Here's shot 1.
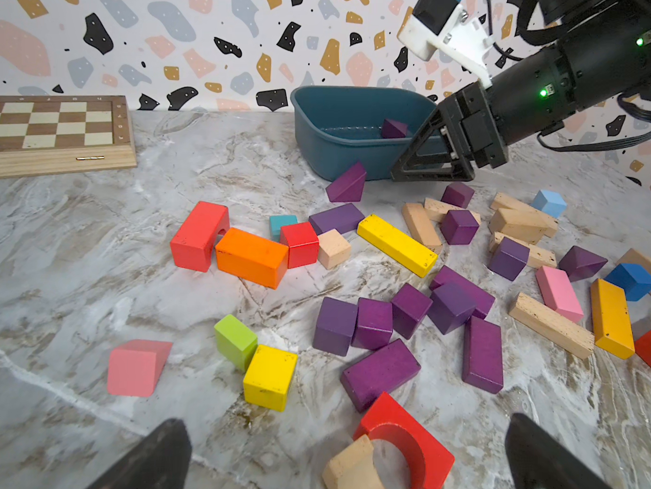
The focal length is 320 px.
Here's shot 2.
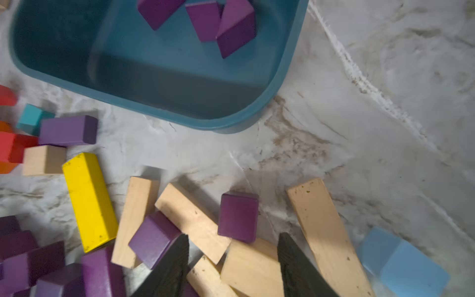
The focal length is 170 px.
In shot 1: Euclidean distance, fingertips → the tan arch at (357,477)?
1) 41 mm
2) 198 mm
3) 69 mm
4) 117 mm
4

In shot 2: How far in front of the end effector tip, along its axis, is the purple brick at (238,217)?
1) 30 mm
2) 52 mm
1

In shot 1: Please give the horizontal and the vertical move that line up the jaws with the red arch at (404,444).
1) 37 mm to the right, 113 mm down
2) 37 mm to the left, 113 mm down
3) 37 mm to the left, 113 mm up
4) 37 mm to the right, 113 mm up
1

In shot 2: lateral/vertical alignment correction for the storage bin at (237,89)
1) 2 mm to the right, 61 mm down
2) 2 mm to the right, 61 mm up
2

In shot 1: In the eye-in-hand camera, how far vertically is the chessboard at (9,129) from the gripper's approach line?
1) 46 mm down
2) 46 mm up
2

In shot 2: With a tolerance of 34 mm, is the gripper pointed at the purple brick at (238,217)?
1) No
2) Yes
2

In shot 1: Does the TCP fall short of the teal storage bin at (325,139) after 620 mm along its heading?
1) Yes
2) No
2

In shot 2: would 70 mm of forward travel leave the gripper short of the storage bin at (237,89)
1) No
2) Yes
2

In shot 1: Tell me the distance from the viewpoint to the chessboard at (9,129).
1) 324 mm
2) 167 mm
1

